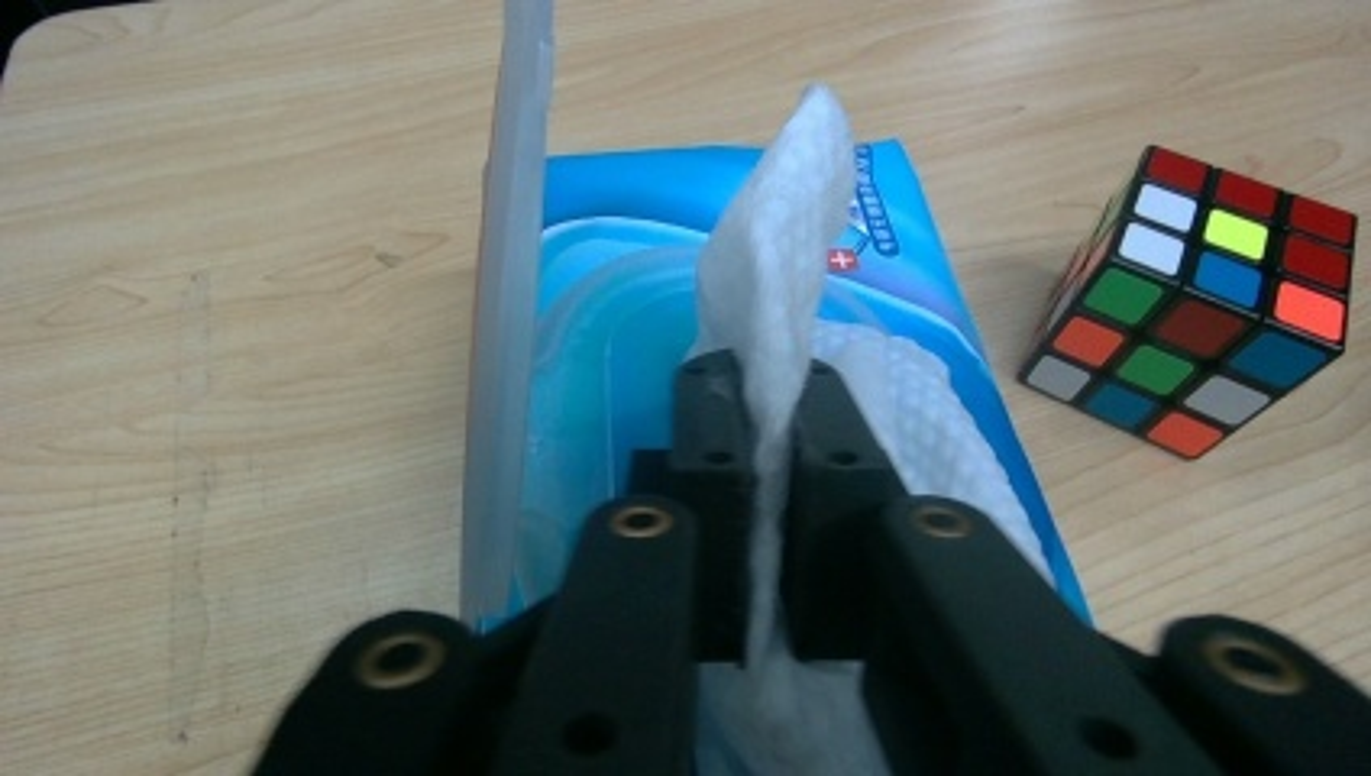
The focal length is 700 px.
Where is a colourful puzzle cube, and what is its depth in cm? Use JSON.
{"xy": [1207, 299], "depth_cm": 17.2}
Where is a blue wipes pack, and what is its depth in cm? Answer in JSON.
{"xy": [916, 282], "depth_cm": 15.9}
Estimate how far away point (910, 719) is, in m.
0.06
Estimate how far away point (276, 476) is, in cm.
19.8
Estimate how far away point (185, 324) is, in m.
0.23
